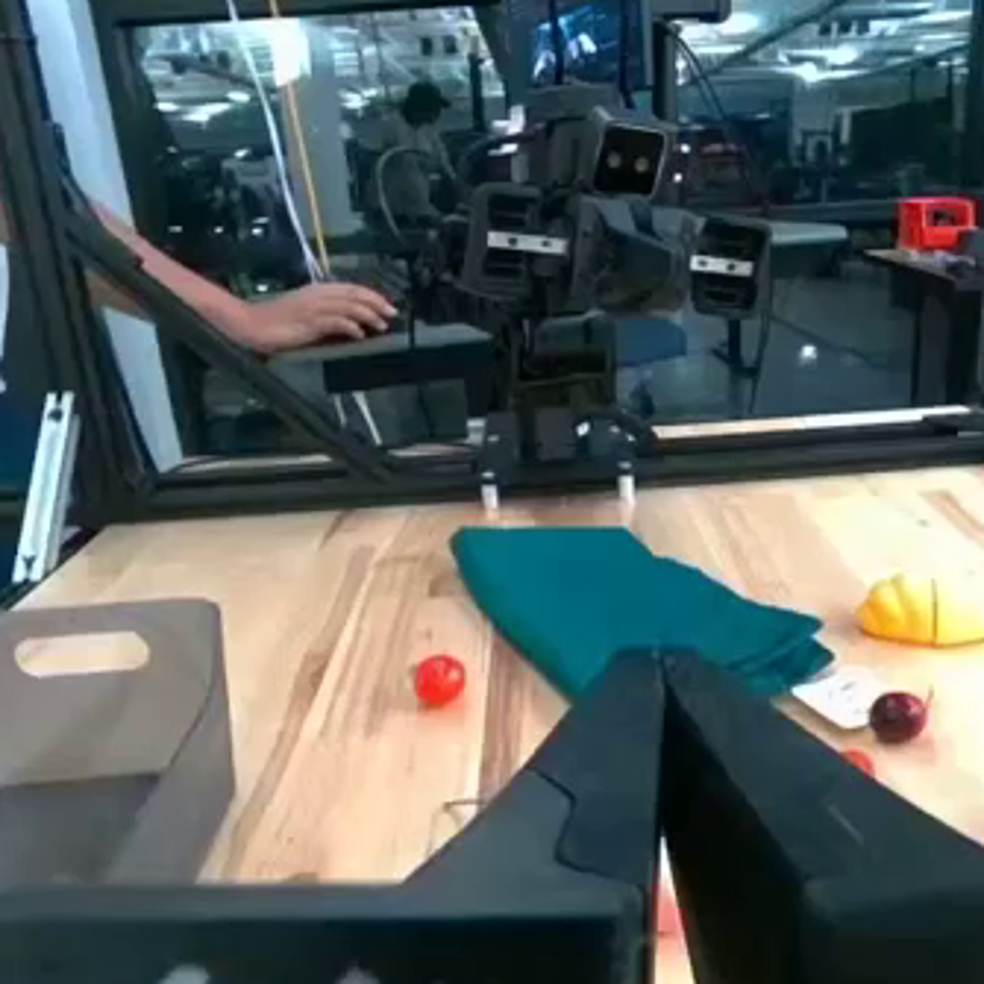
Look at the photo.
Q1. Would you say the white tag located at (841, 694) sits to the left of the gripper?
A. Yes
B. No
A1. B

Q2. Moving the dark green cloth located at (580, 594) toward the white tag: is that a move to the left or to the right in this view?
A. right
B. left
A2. A

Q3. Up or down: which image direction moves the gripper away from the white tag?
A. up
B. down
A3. A

